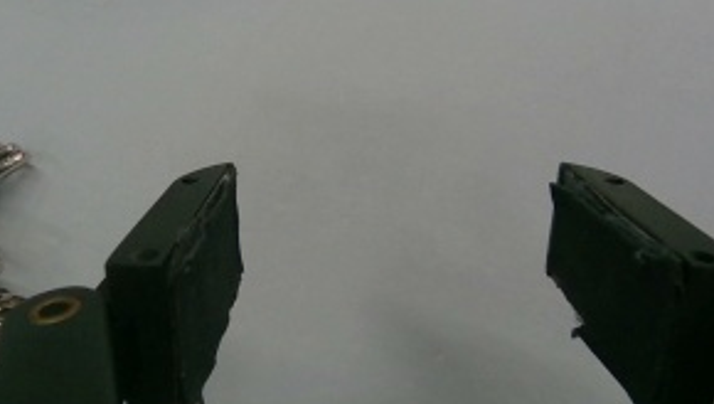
distance camera the point at column 476, row 6
[mm] -> 210
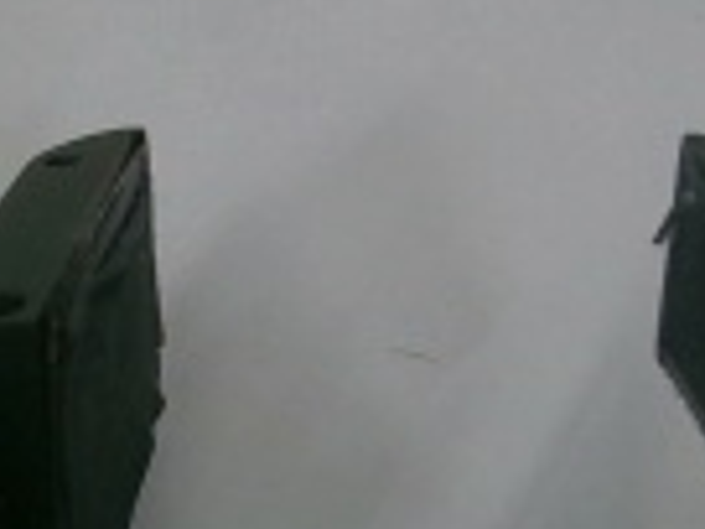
distance camera the point at column 85, row 308
[mm] -> 82
